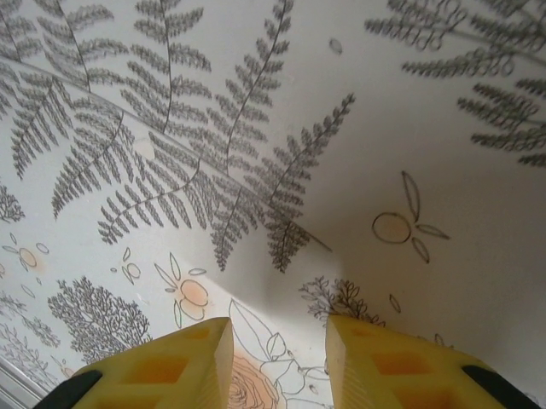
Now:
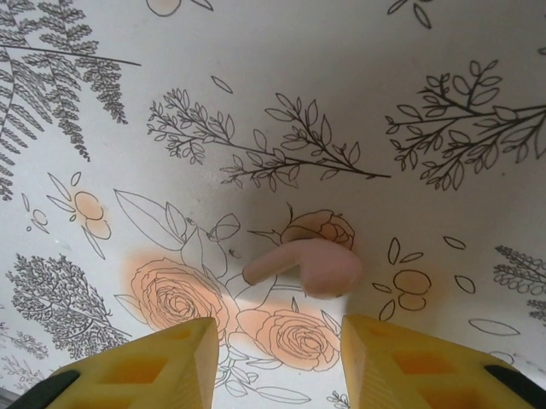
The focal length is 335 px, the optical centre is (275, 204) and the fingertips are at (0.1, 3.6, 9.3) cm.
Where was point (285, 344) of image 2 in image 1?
out of view
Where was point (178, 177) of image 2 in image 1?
[305, 328]
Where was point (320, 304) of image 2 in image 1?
out of view
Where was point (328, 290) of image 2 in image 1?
out of view
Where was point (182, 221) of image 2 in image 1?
[281, 349]
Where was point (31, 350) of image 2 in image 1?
[40, 335]
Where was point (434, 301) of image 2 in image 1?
out of view
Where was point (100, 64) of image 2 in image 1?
[291, 227]
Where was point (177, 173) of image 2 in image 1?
[306, 325]
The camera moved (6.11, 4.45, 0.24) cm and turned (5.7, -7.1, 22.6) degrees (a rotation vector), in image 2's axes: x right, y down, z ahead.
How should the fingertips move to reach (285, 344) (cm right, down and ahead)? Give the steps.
Match in image 1: out of view, so can't triangulate
Depth by eye ≈ 10.8 cm
Right of the camera = (x - centre x) · depth / focal length = (285 - 275) · 10.8 / 335 = 0.3 cm
Down from the camera = (y - centre y) · depth / focal length = (344 - 204) · 10.8 / 335 = 4.5 cm
From the fingertips = (right, down, depth) - fingertips = (0.3, 4.5, 10.8) - (0.1, 3.6, 9.3) = (0.2, 0.9, 1.5) cm
Would the fingertips close on that exact spot? maybe
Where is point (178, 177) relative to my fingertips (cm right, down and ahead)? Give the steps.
Match in image 1: (305, 328)
Lens distortion: small
Corrected for the turn = (305, 328) rotated by (-5.7, 7.1, -22.6) degrees = (404, 339)
Shift in x = 404 - 178 = 226 px
Pixels from centre = 404 - 275 = 129 px
Depth = (focal length · move right - pixels from centre · move ahead) / shift = (335 · 6.11 - 129 · 0.24) / 226 = (2046.85 - 30.96) / 226 = 2015.89 / 226 = 8.9 cm
Right of the camera = (x - centre x) · depth / focal length = (178 - 275) · 8.9 / 335 = -2.6 cm
Down from the camera = (y - centre y) · depth / focal length = (177 - 204) · 8.9 / 335 = -0.7 cm
From the fingertips = (right, down, depth) - fingertips = (-2.6, -0.7, 8.9) - (0.1, 3.6, 9.3) = (-2.7, -4.3, -0.4) cm
Would the fingertips close on that exact spot? no
